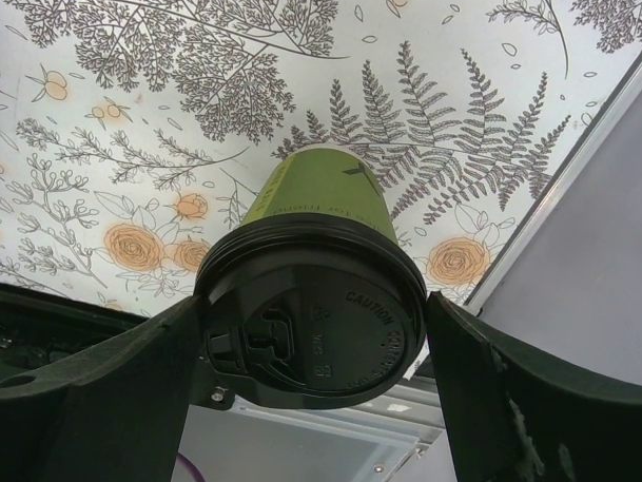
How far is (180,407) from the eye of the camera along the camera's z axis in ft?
0.396

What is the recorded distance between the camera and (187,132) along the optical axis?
9.05 inches

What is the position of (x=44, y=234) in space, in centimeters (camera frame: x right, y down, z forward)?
(-18.5, -0.4, 27.4)

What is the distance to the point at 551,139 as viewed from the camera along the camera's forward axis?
0.738ft

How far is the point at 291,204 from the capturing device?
0.154m

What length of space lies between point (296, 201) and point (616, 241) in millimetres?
186

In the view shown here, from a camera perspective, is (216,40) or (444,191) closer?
(216,40)

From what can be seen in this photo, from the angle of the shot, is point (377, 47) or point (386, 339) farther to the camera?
point (377, 47)

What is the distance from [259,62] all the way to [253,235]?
11.5 cm

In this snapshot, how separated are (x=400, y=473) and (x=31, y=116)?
0.451 m

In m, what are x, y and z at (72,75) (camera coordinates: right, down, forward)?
(-0.129, -0.086, 0.214)

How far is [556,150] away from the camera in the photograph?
0.749 feet

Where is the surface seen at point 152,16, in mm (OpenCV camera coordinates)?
(-81, -107, 198)

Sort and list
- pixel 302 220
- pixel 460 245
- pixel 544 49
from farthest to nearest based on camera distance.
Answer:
1. pixel 460 245
2. pixel 544 49
3. pixel 302 220

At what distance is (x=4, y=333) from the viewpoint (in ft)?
1.075

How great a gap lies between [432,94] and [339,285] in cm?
13.3

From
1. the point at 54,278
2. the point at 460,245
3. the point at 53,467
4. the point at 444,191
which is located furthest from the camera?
the point at 54,278

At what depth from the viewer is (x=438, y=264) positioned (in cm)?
27.6

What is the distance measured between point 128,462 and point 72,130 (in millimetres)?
206

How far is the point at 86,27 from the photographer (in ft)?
0.662

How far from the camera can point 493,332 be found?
0.106 metres

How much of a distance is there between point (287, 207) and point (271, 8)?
0.106 meters

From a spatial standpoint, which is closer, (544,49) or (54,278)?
(544,49)
